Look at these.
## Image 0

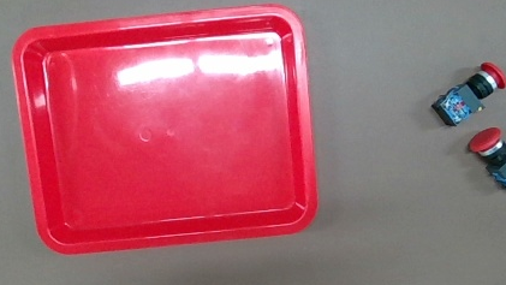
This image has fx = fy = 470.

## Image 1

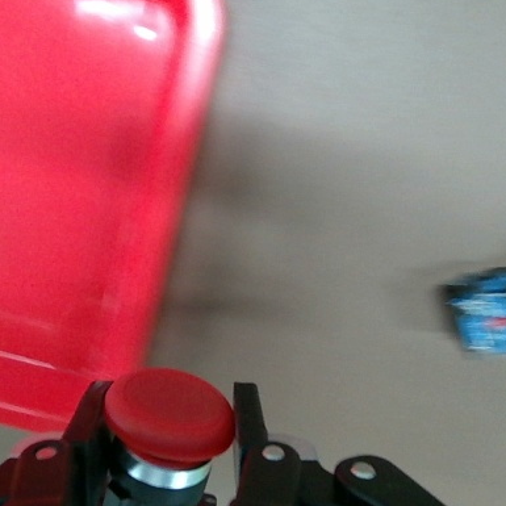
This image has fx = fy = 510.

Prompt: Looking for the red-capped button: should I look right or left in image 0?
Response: Right

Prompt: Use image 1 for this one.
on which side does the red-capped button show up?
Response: Left

